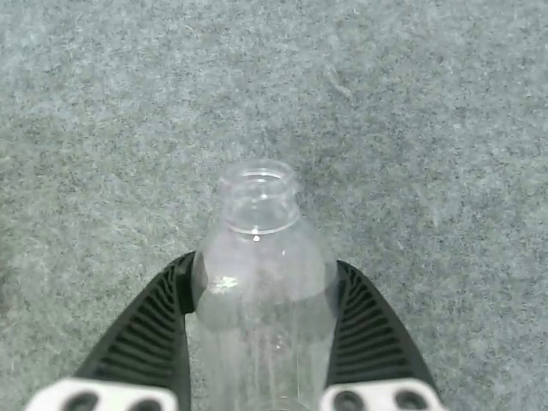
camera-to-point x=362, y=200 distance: 10 in
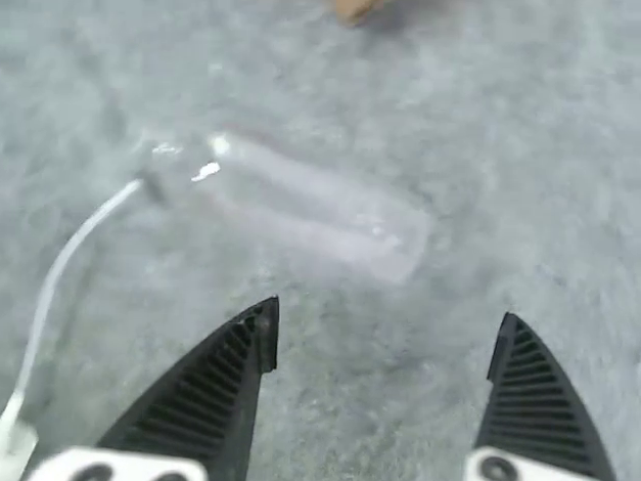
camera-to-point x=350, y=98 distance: 8 in
